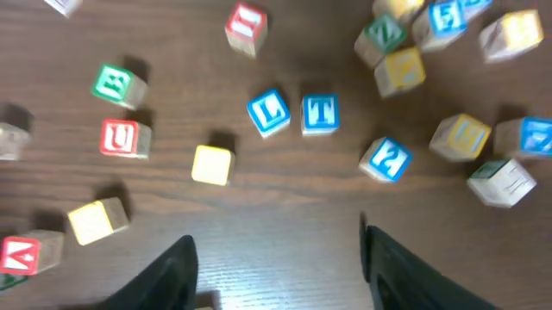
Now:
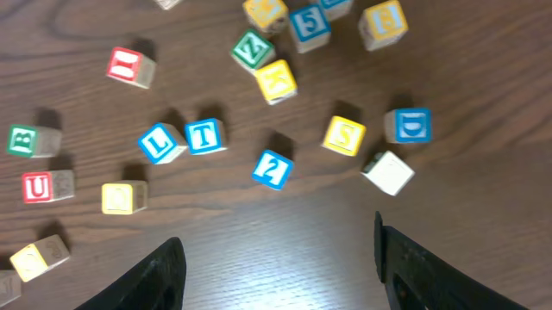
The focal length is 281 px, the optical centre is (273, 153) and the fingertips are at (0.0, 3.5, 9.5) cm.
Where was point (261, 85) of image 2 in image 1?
[388, 71]
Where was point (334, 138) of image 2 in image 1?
[458, 136]
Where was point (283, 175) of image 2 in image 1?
[400, 166]
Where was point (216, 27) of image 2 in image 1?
[336, 9]
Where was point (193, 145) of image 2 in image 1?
[309, 120]
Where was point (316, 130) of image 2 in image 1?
[425, 129]
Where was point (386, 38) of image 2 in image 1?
[516, 47]
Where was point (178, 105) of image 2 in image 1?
[283, 79]
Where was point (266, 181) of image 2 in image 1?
[381, 170]
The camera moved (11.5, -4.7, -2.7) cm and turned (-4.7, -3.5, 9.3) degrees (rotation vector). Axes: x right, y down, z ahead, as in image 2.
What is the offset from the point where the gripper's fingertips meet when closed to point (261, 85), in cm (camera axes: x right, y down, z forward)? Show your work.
In image 1: (388, 71)
Lens distortion: small
Without the rotation = (388, 71) rotated by (4.7, 3.5, -9.3) degrees = (395, 23)
Parallax in x = 395 - 261 = 134 px
Pixels from centre = 395 - 273 = 122 px
Depth = (focal length · move right - pixels from centre · move ahead) / parallax = (281 · 11.5 - 122 · (-2.7)) / 134 = (3231.5 - (-329.4)) / 134 = 3560.9 / 134 = 26.6 cm
Right of the camera = (x - centre x) · depth / focal length = (261 - 273) · 26.6 / 281 = -1.1 cm
Down from the camera = (y - centre y) · depth / focal length = (85 - 153) · 26.6 / 281 = -6.4 cm
Offset = (right, down, depth) - fingertips = (-1.1, -6.4, 26.6) - (0.0, 3.5, 9.5) = (-1.1, -9.9, 17.1) cm
If I closed now, would that point be between the fingertips? no
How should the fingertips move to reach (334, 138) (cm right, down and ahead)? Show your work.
In image 1: (458, 136)
Lens distortion: small
Without the rotation = (458, 136) rotated by (4.7, 3.5, -9.3) degrees = (479, 79)
Parallax in x = 479 - 334 = 145 px
Pixels from centre = 479 - 273 = 206 px
Depth = (focal length · move right - pixels from centre · move ahead) / parallax = (281 · 11.5 - 206 · (-2.7)) / 145 = (3231.5 - (-556.2)) / 145 = 3787.7 / 145 = 26.1 cm
Right of the camera = (x - centre x) · depth / focal length = (334 - 273) · 26.1 / 281 = 5.7 cm
Down from the camera = (y - centre y) · depth / focal length = (138 - 153) · 26.1 / 281 = -1.4 cm
Offset = (right, down, depth) - fingertips = (5.7, -1.4, 26.1) - (0.0, 3.5, 9.5) = (5.7, -4.9, 16.6) cm
If I closed now, would that point be between the fingertips? no
